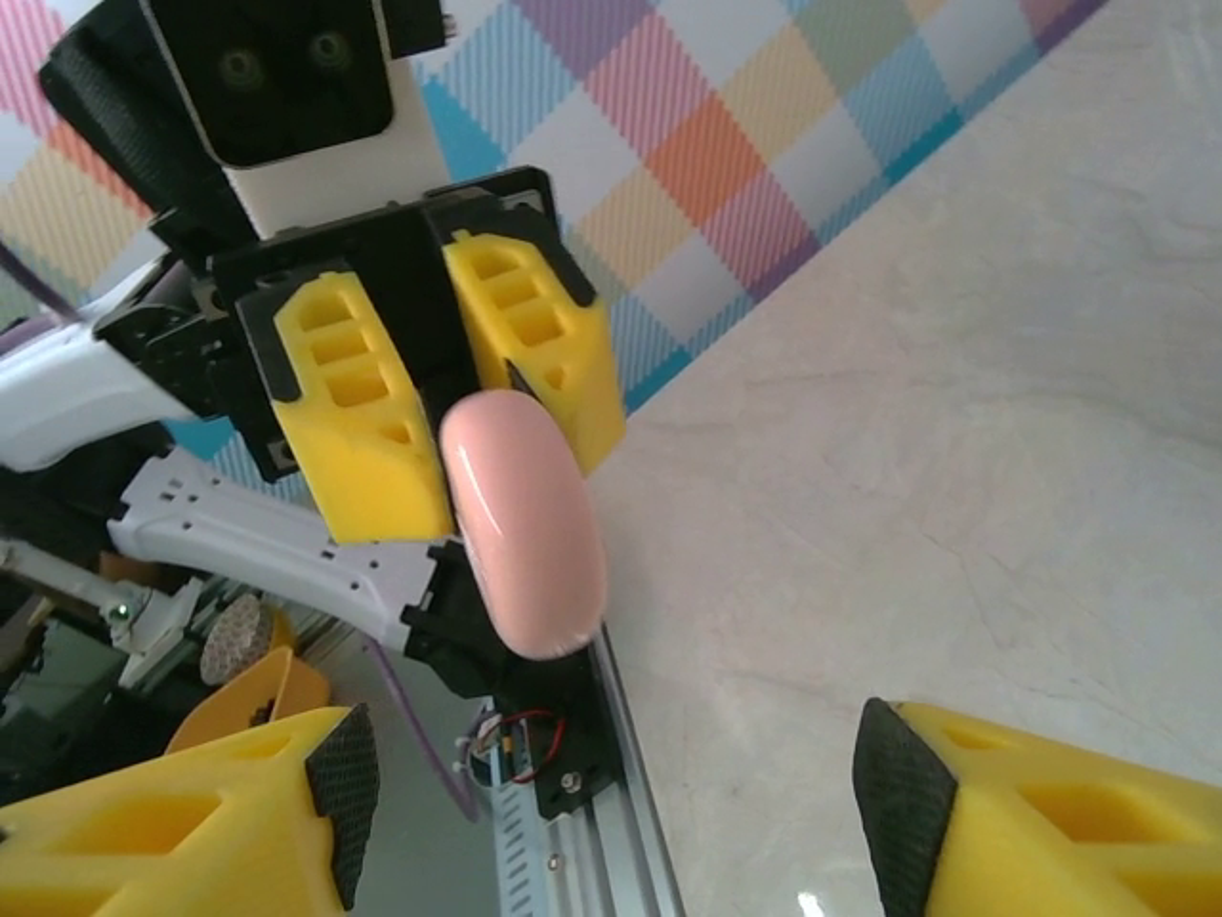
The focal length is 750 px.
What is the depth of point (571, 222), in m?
0.705
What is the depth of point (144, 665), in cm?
125.4
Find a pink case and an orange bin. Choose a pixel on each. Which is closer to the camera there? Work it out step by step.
Pink case: at (524, 507), depth ≈ 12.0 cm
Orange bin: at (294, 682), depth ≈ 77.0 cm
Comparison: 12.0 < 77.0
Answer: pink case
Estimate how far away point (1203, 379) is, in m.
0.388
